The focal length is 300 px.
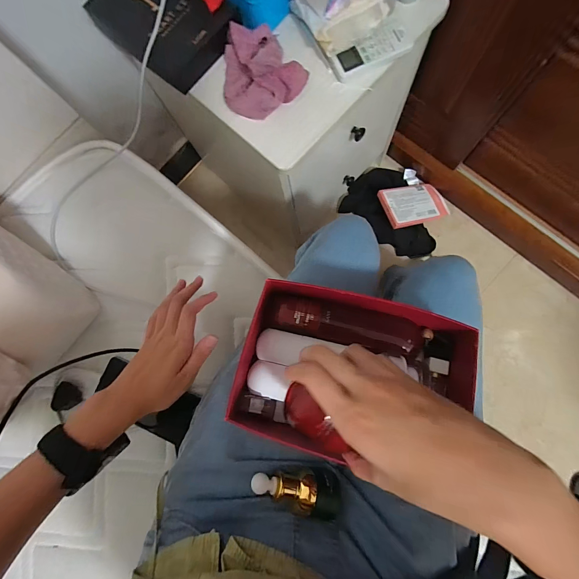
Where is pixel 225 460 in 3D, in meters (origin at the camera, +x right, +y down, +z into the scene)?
(-0.069, 0.185, 0.328)

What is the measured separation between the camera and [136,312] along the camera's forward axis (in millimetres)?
505

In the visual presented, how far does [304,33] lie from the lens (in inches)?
19.91

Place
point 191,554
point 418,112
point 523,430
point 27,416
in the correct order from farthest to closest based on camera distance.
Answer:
point 523,430 → point 418,112 → point 27,416 → point 191,554

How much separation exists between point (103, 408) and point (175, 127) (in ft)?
2.697

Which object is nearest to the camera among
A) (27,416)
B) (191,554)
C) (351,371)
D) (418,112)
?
(351,371)

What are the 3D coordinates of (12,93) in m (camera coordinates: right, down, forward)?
(-0.413, -0.292, 0.454)

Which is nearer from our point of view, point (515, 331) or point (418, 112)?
point (418, 112)

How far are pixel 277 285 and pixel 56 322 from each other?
0.343 m

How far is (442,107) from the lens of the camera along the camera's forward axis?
2.378 ft

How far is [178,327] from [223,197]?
2.563 ft

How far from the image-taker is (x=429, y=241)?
0.900m

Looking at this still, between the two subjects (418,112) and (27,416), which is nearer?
(27,416)

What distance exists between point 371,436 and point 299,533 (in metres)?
0.197

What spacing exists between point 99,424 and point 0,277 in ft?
0.818

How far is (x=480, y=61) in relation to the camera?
59.8 centimetres

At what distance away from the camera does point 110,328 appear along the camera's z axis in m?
0.486

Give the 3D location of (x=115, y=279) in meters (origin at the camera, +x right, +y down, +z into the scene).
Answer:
(-0.287, -0.017, 0.502)

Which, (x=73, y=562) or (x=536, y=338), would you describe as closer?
(x=73, y=562)

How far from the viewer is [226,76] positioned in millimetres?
513

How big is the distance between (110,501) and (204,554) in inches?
10.84

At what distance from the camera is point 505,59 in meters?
0.571

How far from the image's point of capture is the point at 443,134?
786 millimetres
